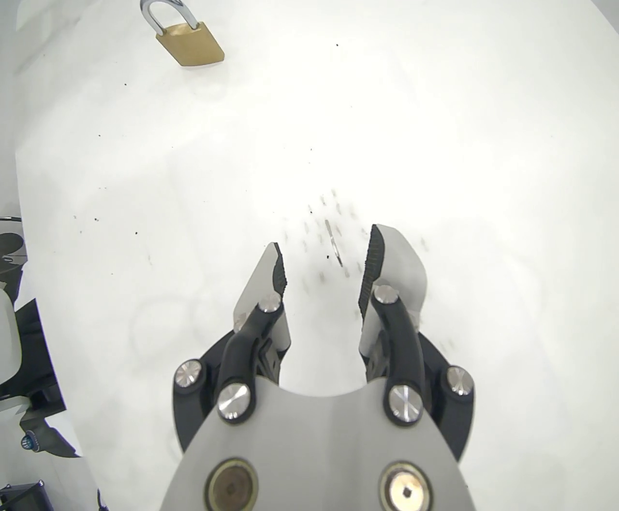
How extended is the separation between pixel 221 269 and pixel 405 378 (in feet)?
0.48

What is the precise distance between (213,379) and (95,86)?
32.5cm

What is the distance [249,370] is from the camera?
64 millimetres

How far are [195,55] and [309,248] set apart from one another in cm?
19.5

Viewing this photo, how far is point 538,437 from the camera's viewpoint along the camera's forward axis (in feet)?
0.41

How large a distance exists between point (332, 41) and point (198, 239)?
0.19 m

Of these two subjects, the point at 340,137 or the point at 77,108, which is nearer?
the point at 340,137

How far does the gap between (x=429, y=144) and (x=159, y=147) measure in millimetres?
218

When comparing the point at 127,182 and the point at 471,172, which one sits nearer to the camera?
the point at 471,172

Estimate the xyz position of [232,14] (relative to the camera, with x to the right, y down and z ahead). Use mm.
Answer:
(-75, -208, 199)

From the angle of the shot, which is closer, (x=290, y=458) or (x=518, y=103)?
(x=290, y=458)

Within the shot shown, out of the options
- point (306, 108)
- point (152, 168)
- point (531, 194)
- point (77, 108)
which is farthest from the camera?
point (77, 108)

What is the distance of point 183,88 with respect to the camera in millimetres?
199

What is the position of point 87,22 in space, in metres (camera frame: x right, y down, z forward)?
(-0.278, -0.268, 0.239)

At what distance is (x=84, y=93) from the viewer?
22.4 centimetres

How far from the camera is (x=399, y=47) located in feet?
0.56

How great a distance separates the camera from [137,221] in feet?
0.63

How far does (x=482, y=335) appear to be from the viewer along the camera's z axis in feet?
0.46

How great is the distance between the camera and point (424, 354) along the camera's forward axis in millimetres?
75

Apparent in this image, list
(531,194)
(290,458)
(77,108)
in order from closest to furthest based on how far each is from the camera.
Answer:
(290,458) < (531,194) < (77,108)

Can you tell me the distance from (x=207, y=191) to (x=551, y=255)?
0.790ft

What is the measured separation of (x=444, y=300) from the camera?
5.68 inches

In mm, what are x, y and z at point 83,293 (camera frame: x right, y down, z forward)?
(-211, 47, 196)
